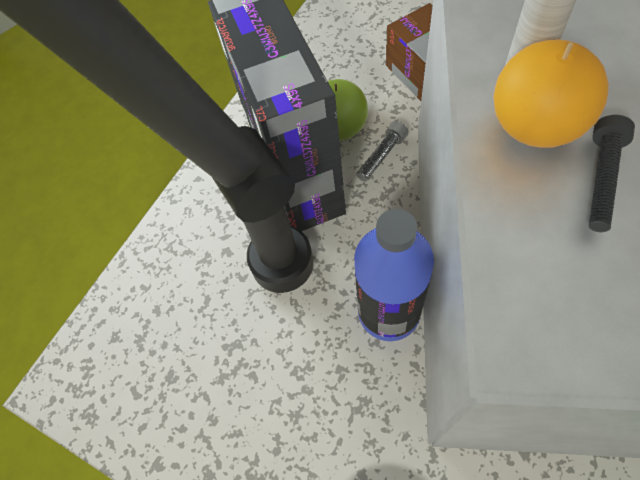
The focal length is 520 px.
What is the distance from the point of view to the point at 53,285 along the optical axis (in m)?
1.646

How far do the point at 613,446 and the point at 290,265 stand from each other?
323 mm

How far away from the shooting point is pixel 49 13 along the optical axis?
224mm

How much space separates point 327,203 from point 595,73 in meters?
0.316

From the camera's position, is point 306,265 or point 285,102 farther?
point 306,265

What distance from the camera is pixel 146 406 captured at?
0.525m

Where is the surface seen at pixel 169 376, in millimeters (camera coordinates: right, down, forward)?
(-156, 142, 537)

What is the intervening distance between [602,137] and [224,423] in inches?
16.16

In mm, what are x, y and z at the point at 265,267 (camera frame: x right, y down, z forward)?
(-57, 29, 545)

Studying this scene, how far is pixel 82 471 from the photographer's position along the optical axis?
1.384 meters

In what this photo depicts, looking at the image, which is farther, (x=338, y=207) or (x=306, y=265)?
(x=338, y=207)

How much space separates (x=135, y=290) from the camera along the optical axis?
0.585 meters

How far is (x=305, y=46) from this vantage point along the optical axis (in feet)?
1.493

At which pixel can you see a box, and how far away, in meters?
(285, 102), 0.428 meters

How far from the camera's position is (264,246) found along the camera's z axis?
49.5 centimetres

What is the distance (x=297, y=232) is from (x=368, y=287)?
0.159 metres

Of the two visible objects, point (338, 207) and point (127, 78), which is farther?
point (338, 207)

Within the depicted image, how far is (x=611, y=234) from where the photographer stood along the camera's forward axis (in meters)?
0.309
